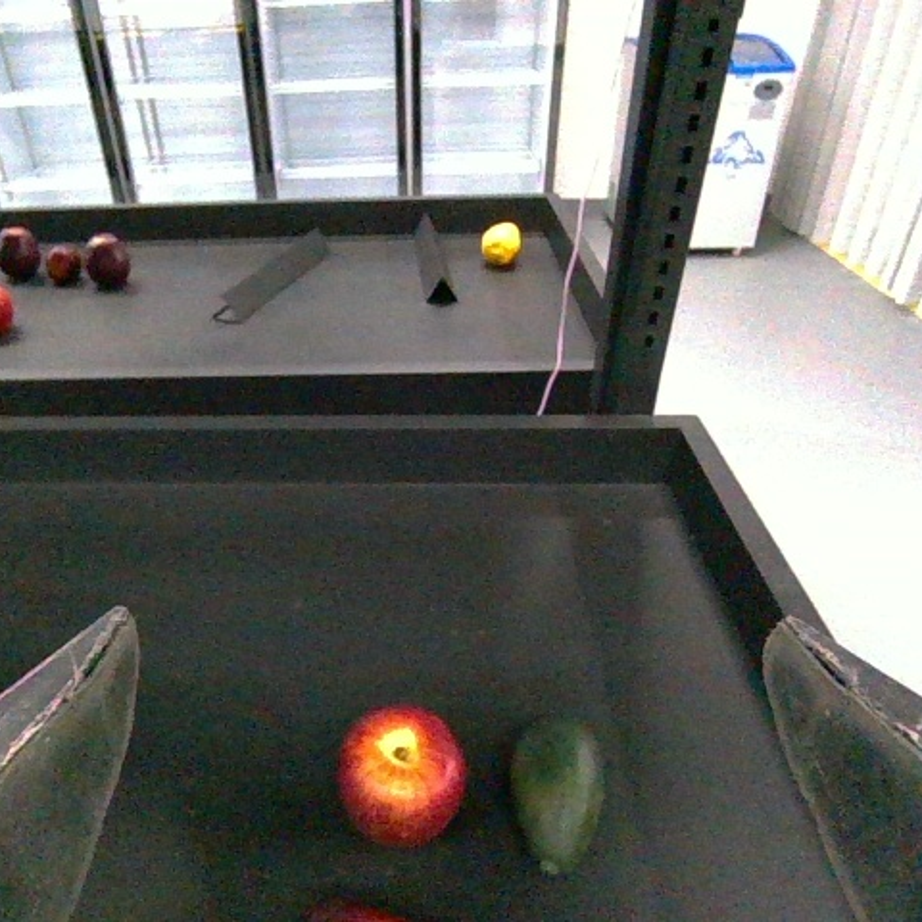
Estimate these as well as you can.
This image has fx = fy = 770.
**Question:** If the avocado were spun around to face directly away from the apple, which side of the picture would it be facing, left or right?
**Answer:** right

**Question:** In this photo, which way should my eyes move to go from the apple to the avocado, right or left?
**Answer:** right

